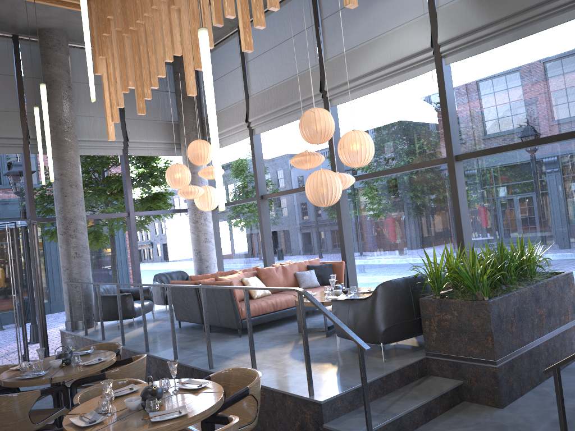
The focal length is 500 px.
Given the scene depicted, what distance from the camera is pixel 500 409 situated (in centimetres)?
416

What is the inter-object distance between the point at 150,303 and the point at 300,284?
9.66 feet

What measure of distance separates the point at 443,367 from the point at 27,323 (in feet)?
45.9

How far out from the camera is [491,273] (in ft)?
15.4

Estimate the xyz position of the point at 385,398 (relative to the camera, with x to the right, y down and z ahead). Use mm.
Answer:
(826, 1545, 4196)

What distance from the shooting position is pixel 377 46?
7.14 metres

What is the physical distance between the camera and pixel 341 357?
496 centimetres

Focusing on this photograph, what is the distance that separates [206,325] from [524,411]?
299 centimetres

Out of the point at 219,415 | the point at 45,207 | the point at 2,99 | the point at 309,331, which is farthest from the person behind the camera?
the point at 45,207

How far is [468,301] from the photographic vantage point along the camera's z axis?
170 inches

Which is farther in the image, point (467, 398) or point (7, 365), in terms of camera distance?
point (7, 365)

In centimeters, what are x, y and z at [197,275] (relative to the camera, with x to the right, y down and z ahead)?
(-134, 90, 743)

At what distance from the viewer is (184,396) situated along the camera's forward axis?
359 centimetres

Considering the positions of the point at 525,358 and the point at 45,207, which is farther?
the point at 45,207

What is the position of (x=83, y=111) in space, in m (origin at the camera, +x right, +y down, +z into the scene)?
(-3.93, -2.01, 9.61)

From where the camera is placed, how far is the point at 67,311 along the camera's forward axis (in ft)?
28.6

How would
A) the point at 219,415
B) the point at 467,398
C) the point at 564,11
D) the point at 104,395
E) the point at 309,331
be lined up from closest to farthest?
the point at 219,415
the point at 104,395
the point at 467,398
the point at 564,11
the point at 309,331

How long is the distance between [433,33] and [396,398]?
4.61 meters

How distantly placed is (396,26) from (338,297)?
403 cm

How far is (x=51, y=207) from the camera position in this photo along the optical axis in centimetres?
1089

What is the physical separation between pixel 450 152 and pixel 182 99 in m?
6.21

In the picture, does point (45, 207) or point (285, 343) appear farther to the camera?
point (45, 207)

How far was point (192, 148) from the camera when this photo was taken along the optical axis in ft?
29.4
